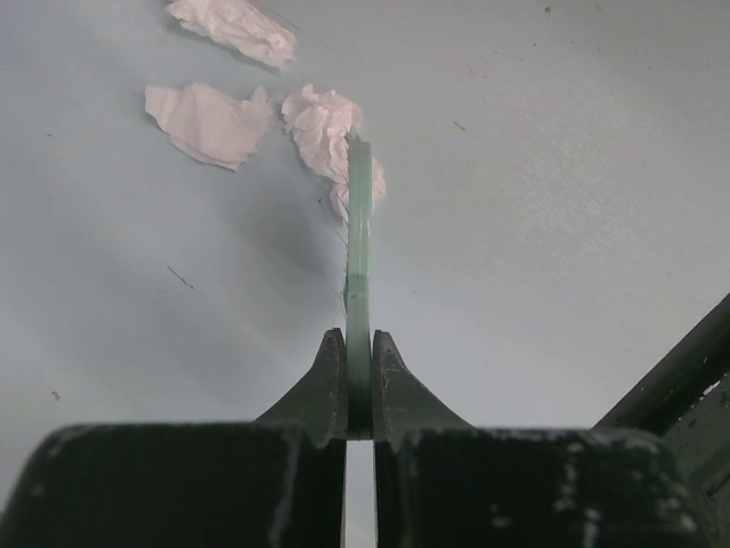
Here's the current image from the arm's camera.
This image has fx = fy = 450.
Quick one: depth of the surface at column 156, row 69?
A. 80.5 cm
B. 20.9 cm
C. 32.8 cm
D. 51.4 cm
C
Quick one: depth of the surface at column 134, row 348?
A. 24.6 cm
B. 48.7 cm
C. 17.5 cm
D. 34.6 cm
D
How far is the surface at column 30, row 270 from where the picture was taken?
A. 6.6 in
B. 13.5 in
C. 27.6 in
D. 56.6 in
B
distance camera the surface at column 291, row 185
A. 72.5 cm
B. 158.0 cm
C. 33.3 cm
C
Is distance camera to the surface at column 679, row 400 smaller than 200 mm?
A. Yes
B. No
B
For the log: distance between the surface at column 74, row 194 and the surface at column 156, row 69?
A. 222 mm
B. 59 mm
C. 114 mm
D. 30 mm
C
